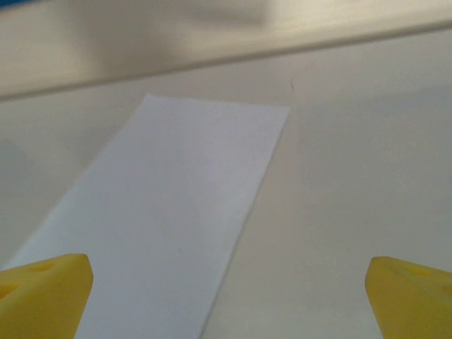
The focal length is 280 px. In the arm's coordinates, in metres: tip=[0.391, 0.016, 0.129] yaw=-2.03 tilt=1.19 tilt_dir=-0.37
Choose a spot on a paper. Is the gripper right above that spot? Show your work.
Paper: pixel (156, 212)
Where the gripper would land: (264, 337)
Error right in the picture ~ -0.096 m
Error up in the picture ~ 0.109 m
Picture right, in the arm's axes = (cos(yaw), sin(yaw)) = (cos(-2.03), sin(-2.03)) = (-0.443, -0.896)
Picture up, in the arm's axes = (-sin(yaw), cos(yaw)) = (0.896, -0.443)
Move = error right * picture right + error up * picture up = -0.096 * (-0.443, -0.896) + 0.109 * (0.896, -0.443) = (0.140, 0.038) m
New position = tip + move = (0.391, 0.016) + (0.140, 0.038) = (0.531, 0.054) m
Distance to move = sqrt(0.140**2 + 0.038**2) = 0.145 m
Lined up (within 0.02 m)? 0.145 >= 0.02, so no
